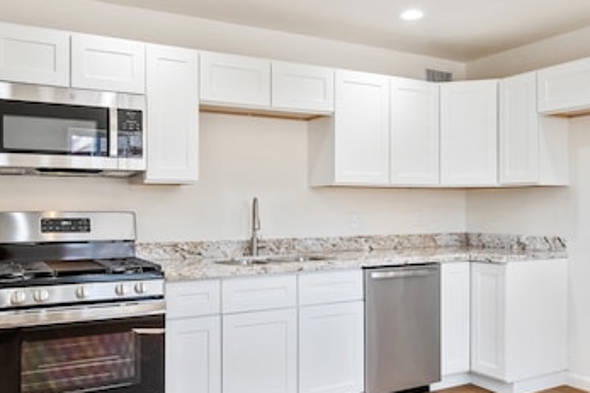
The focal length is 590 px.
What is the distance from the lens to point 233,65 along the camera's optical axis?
3526 millimetres

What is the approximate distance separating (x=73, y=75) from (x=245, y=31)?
1319 mm

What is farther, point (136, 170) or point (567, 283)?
point (567, 283)

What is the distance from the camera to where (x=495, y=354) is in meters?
3.89

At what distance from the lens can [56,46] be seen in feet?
9.92

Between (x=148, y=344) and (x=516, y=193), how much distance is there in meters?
3.02

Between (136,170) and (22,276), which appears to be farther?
(136,170)

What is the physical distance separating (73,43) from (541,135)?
9.87ft

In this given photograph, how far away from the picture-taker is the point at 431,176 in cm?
426

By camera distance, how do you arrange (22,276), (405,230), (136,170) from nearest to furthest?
1. (22,276)
2. (136,170)
3. (405,230)

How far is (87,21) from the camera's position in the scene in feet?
11.4

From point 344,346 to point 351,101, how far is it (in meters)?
1.60

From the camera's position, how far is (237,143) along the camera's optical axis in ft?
12.8

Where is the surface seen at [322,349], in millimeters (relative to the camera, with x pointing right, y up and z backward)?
(161, -914, -3472)

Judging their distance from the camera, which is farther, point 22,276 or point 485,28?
point 485,28

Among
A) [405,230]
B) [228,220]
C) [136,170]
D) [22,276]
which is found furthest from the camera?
[405,230]

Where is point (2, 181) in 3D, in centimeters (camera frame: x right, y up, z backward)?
(-159, 8, -318)

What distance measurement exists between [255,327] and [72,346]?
3.23ft

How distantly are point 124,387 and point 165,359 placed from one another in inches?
9.6

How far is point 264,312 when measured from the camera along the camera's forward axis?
3272 millimetres

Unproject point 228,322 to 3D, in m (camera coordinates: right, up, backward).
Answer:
(-0.36, -0.69, -3.16)

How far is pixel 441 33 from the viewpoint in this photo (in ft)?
13.7

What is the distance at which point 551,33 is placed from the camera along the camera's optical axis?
13.8 feet
